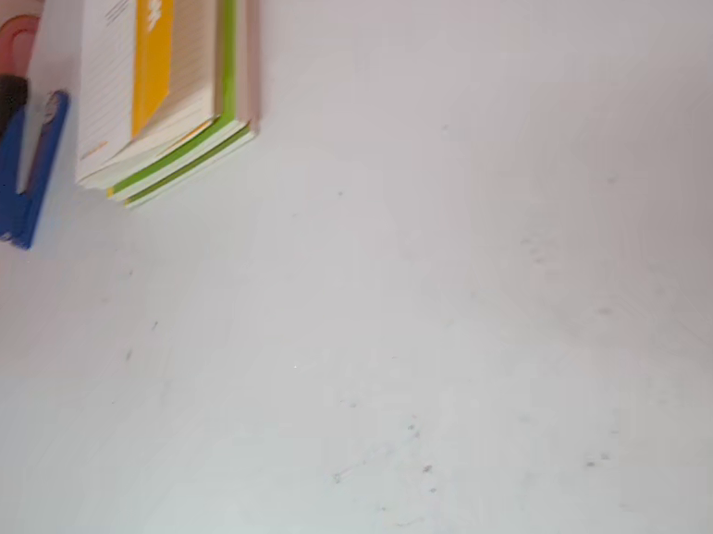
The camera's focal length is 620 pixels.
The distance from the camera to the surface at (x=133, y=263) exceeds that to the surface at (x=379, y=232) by 5.7 in.
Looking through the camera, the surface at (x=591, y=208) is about 10.9 in away.
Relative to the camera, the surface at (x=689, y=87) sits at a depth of 10.5 in.
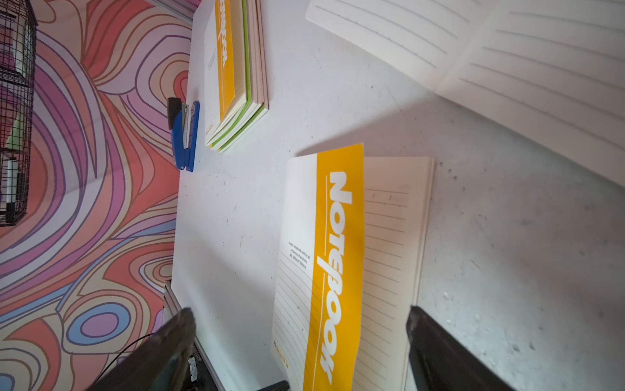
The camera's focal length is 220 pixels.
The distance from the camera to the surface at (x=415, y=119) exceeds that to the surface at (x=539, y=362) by 1.9 in.
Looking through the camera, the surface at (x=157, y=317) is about 25.4 in away.
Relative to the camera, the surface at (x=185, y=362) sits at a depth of 3.4 in.
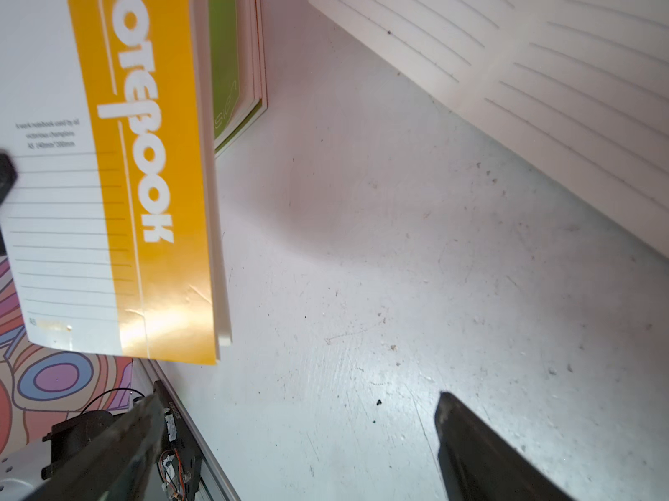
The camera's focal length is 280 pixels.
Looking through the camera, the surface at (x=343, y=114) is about 8.7 in away.
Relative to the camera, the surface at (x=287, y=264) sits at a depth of 10.2 in.
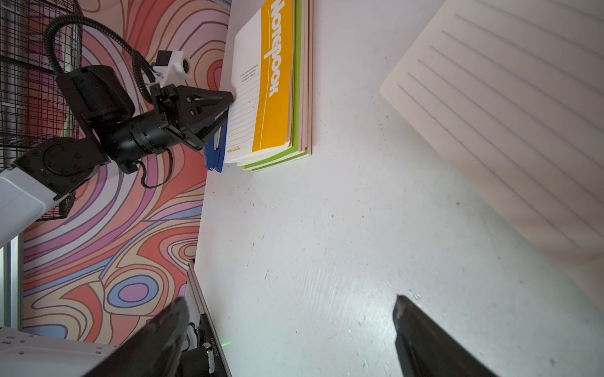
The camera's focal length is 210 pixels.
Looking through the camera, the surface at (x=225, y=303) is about 16.7 in away.
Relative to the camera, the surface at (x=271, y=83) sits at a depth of 11.1 in.
